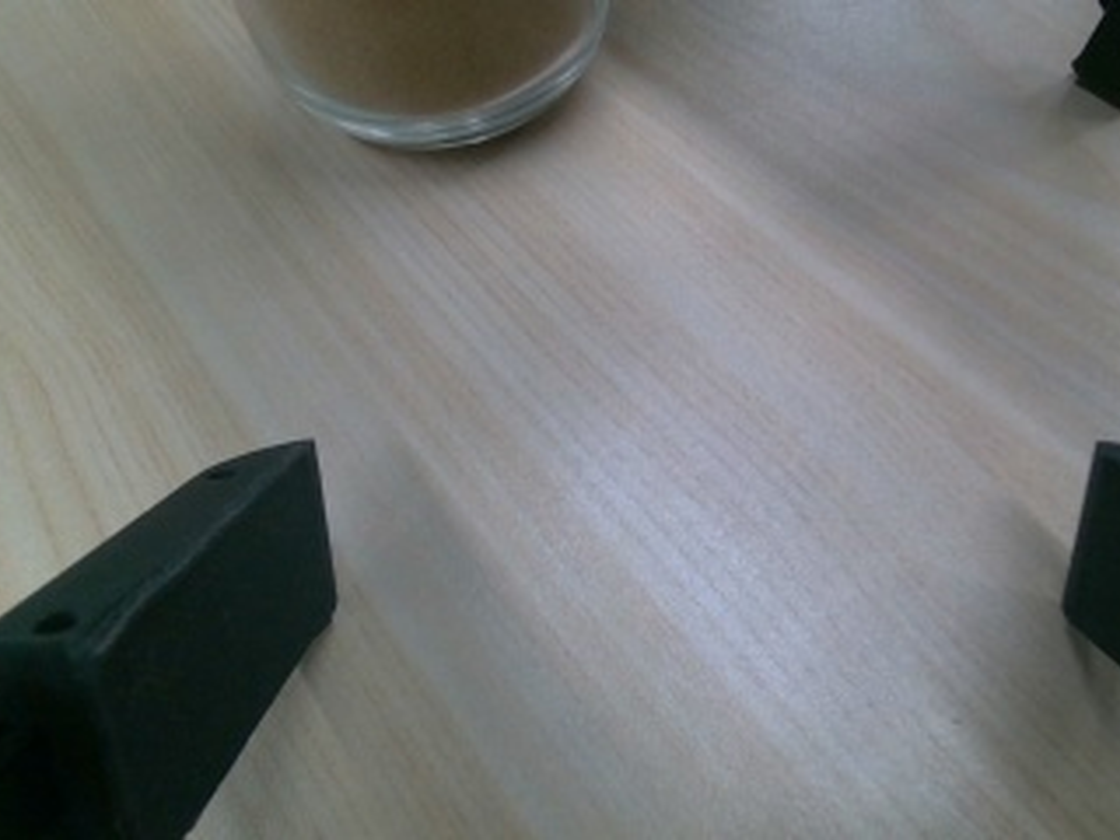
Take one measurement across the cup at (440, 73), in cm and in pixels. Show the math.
Physical size: about 4.8 cm
Opposite edges: (274, 73), (582, 73)
Apparent size = 582 - 274 = 308 px
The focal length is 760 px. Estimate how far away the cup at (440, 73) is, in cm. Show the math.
Distance = focal length * physical size / apparent size = 760 * 4.8 / 308 = 11.8 cm
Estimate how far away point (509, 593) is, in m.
0.094
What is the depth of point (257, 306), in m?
0.113
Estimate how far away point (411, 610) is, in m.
0.093
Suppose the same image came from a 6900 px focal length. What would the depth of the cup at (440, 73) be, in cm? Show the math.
Distance = focal length * physical size / apparent size = 6900 * 4.8 / 308 = 107.5 cm
